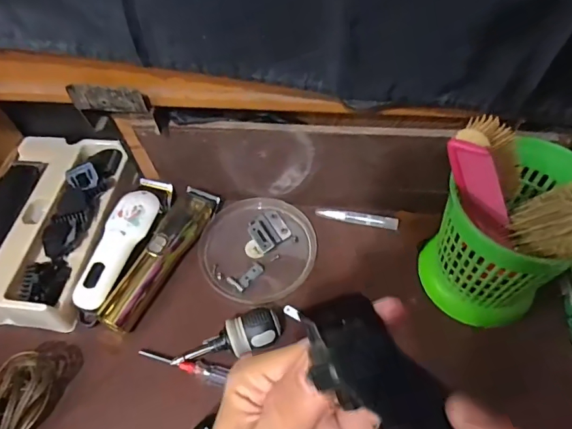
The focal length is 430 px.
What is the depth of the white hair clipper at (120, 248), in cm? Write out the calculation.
Edge pixels: (166, 182), (79, 320)
True size ≈ 18.6 cm
Size in the image = √((166 - 79)² + (320 - 182)²) = 163 px
Depth = focal length · true size / size in the image = 430 · 18.6 / 163 = 49.1 cm
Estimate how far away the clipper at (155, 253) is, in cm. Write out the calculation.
Edge pixels: (205, 193), (109, 328)
True size ≈ 18.7 cm
Size in the image = √((205 - 109)² + (328 - 193)²) = 166 px
Depth = focal length · true size / size in the image = 430 · 18.7 / 166 = 48.4 cm
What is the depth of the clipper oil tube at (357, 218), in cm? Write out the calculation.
Edge pixels: (315, 211), (398, 224)
True size ≈ 10.1 cm
Size in the image = √((398 - 315)² + (224 - 211)²) = 84 px
Depth = focal length · true size / size in the image = 430 · 10.1 / 84 = 51.7 cm
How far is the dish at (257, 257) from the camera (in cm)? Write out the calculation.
Edge pixels: (197, 249), (317, 249)
True size ≈ 13.8 cm
Size in the image = 317 - 197 = 120 px
Depth = focal length · true size / size in the image = 430 · 13.8 / 120 = 49.5 cm
